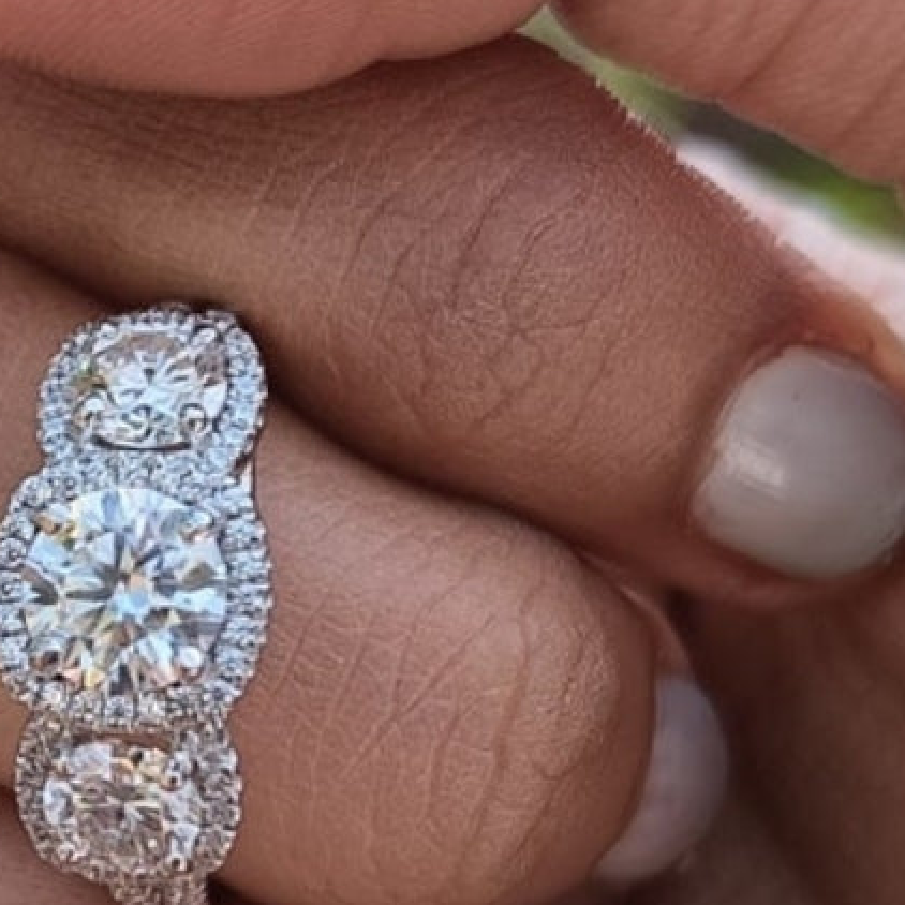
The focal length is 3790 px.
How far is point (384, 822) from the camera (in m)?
0.132
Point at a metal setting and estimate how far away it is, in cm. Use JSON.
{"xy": [136, 601], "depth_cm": 12.9}
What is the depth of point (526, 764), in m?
0.132
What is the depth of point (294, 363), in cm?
13.3
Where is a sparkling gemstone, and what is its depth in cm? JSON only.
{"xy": [123, 590], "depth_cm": 12.9}
